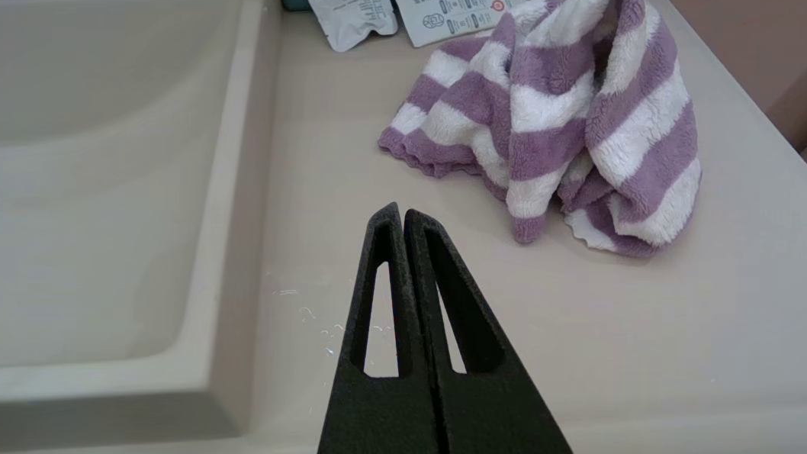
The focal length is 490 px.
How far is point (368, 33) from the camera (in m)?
0.424
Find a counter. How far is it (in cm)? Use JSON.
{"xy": [683, 324], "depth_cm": 26.6}
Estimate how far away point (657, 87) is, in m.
0.270
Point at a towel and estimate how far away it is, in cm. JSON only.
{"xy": [552, 111], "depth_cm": 26.6}
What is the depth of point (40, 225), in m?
0.390
